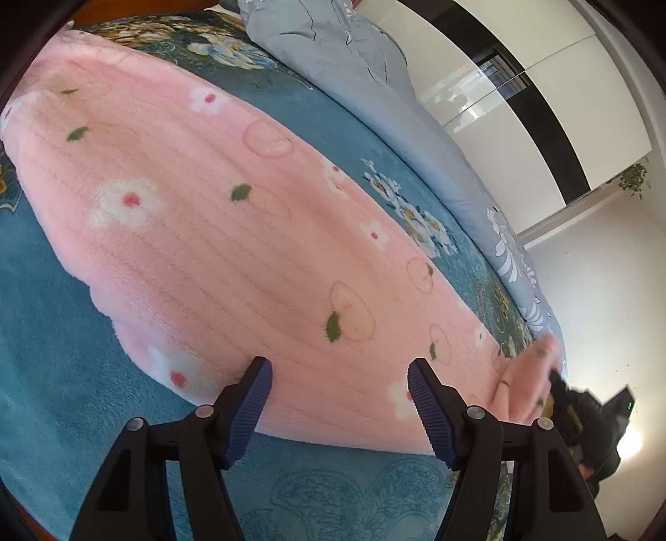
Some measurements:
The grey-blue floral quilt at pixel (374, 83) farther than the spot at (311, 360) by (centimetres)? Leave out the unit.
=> 37.5
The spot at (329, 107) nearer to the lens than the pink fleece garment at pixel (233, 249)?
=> No
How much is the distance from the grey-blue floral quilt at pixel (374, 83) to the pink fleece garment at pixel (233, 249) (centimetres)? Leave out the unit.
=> 68.5
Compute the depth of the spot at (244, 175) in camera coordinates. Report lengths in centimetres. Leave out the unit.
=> 14.7
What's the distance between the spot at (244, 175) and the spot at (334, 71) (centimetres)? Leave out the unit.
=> 45.1
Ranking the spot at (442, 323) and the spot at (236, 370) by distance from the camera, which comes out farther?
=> spot at (442, 323)
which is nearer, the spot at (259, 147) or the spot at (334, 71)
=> spot at (259, 147)
